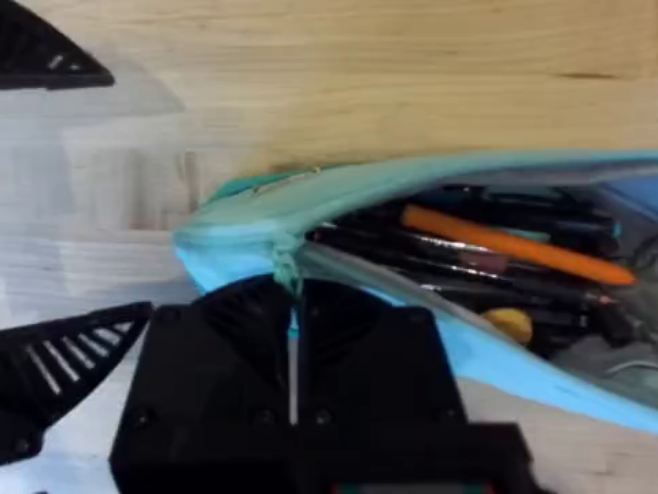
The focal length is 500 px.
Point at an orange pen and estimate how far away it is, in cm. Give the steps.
Location: (517, 243)
Edges: (405, 213), (634, 281)
Span in pixels = √((634 - 405)² + (281 - 213)²) = 239 px
Actual span ≈ 11.2 cm
Distance from the camera = focal length × actual span / span in pixels = 500 × 11.2 / 239 = 23.4 cm
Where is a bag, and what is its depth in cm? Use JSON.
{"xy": [462, 275], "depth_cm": 23.7}
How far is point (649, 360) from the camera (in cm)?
21.8
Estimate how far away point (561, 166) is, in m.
0.19
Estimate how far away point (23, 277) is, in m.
0.30
